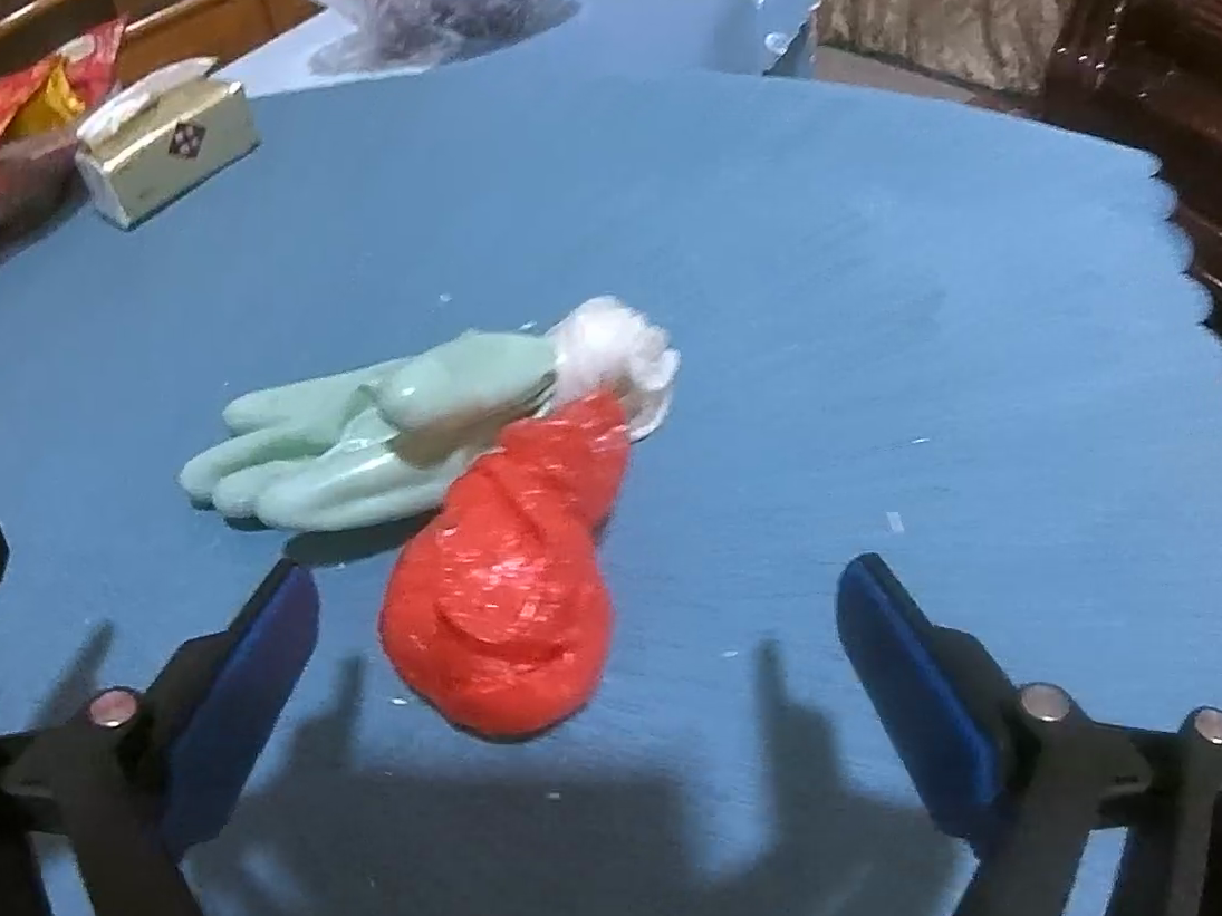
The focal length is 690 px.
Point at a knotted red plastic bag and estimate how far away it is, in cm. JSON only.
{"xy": [499, 615], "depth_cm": 12.5}
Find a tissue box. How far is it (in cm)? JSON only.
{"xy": [195, 126], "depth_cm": 38.5}
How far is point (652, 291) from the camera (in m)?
0.25
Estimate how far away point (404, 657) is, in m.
0.13
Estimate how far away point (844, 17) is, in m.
1.88
